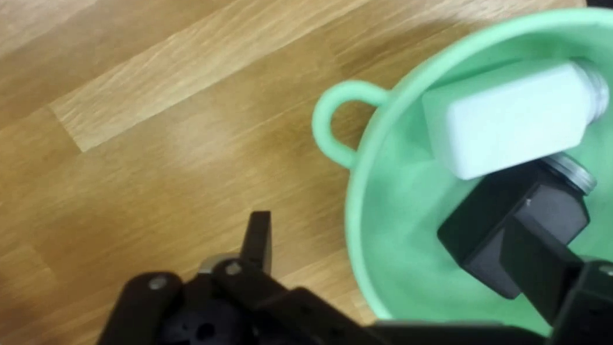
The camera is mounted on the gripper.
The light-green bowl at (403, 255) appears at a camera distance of 228 mm.
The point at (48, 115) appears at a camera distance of 208 mm.
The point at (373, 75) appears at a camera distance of 207 mm.
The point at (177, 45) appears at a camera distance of 200 mm.
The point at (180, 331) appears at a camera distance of 108 mm.
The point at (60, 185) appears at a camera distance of 219 mm.
